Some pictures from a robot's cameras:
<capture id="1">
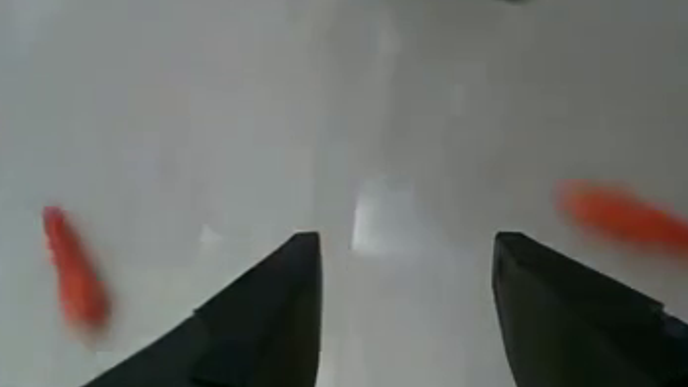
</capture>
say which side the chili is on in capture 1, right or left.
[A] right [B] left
[B]

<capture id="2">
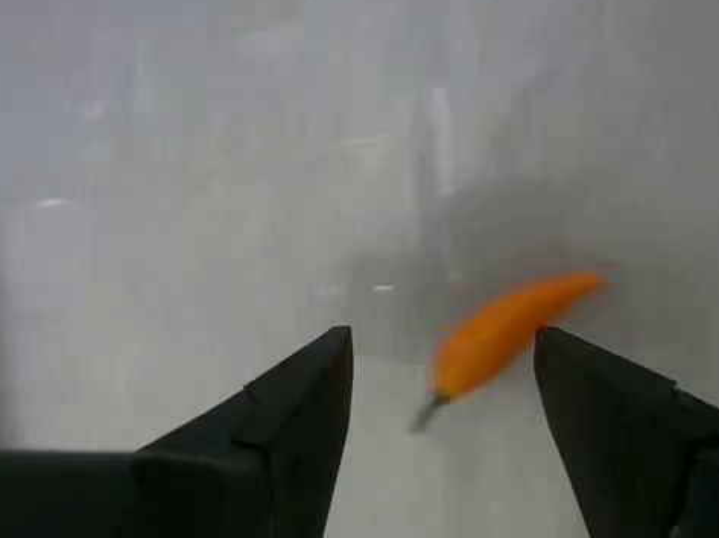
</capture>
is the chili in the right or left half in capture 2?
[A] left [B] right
[B]

